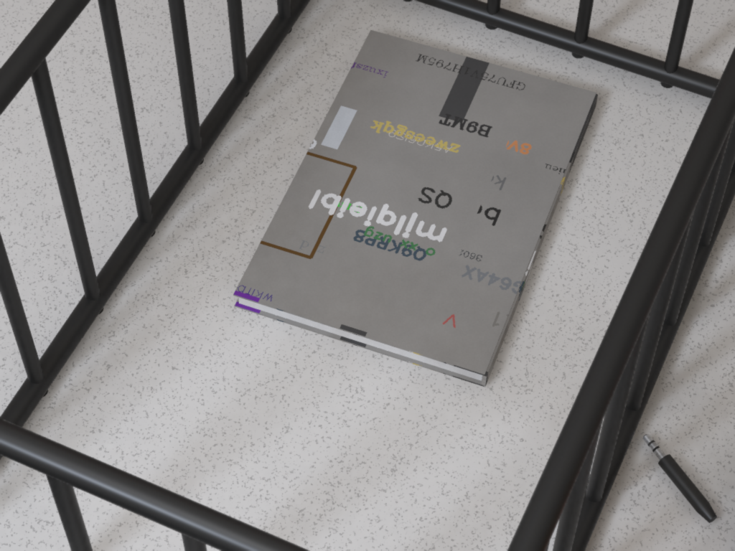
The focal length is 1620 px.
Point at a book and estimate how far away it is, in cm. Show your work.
Position in the image: (420, 206)
Edge pixels: (305, 156), (539, 248)
Size in the image = √((539 - 305)² + (248 - 156)²) = 251 px
True size ≈ 12.6 cm
Distance from the camera = focal length · true size / size in the image = 1620 · 12.6 / 251 = 81.3 cm
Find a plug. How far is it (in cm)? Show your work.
Position in the image: (682, 481)
Edge pixels: (644, 435), (713, 520)
Size in the image = √((713 - 644)² + (520 - 435)²) = 109 px
True size ≈ 4.9 cm
Distance from the camera = focal length · true size / size in the image = 1620 · 4.9 / 109 = 72.8 cm
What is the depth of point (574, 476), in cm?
51.1
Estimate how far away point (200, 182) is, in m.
0.81
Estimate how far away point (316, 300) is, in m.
0.76
